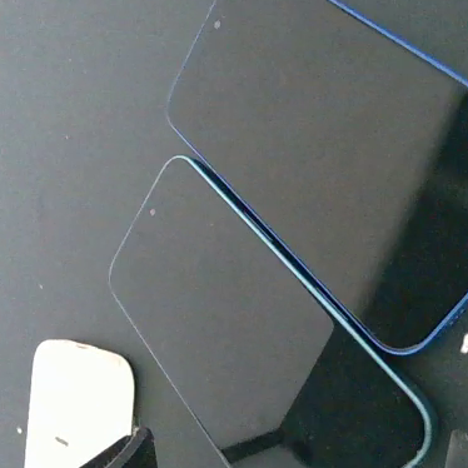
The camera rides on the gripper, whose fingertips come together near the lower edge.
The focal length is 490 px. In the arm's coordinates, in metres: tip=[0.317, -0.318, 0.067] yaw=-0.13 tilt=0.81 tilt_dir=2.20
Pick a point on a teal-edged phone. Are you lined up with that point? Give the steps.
Teal-edged phone: at (259, 377)
Spot straight below the gripper: (409, 428)
Gap right in the image: about -0.057 m
Gap up in the image: about 0.012 m
Image right, in the arm's axes = (cos(yaw), sin(yaw)) = (cos(-0.13), sin(-0.13)) = (0.992, -0.130)
Image up, in the arm's axes = (-sin(yaw), cos(yaw)) = (0.130, 0.992)
Move = gap right * image right + gap up * image up = -0.057 * (0.992, -0.130) + 0.012 * (0.130, 0.992) = (-0.055, 0.019) m
New position = tip + move = (0.317, -0.318) + (-0.055, 0.019) = (0.262, -0.299) m
Length of the move = sqrt((-0.055)^2 + 0.019^2) = 0.058 m
Lined up (within 0.02 m)? 0.058 >= 0.02, so no
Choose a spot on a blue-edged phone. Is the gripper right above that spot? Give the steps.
Blue-edged phone: at (372, 177)
Spot straight below the gripper: (409, 428)
Gap right in the image: about -0.010 m
Gap up in the image: about 0.073 m
Image right, in the arm's axes = (cos(yaw), sin(yaw)) = (cos(-0.13), sin(-0.13)) = (0.992, -0.130)
Image up, in the arm's axes = (-sin(yaw), cos(yaw)) = (0.130, 0.992)
Move = gap right * image right + gap up * image up = -0.010 * (0.992, -0.130) + 0.073 * (0.130, 0.992) = (0.000, 0.074) m
New position = tip + move = (0.317, -0.318) + (0.000, 0.074) = (0.317, -0.244) m
Length of the move = sqrt(0.000^2 + 0.074^2) = 0.074 m
Lined up (within 0.02 m)? 0.074 >= 0.02, so no
